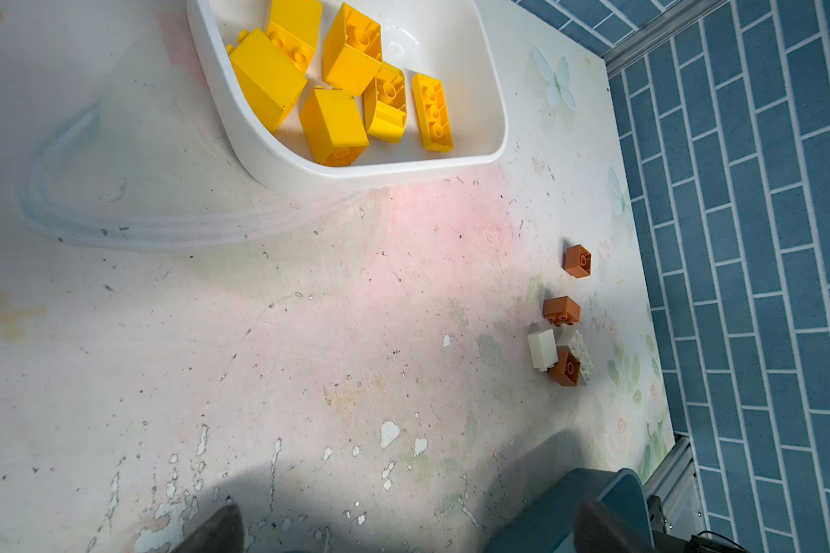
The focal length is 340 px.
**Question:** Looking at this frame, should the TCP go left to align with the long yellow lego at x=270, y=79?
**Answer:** yes

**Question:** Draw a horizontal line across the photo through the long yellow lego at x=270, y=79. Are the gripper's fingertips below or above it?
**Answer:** below

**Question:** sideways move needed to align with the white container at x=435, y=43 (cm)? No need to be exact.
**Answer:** right 3 centimetres

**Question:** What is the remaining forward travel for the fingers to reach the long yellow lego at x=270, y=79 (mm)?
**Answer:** 201 millimetres

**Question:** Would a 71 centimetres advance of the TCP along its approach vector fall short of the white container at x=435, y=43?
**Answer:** no

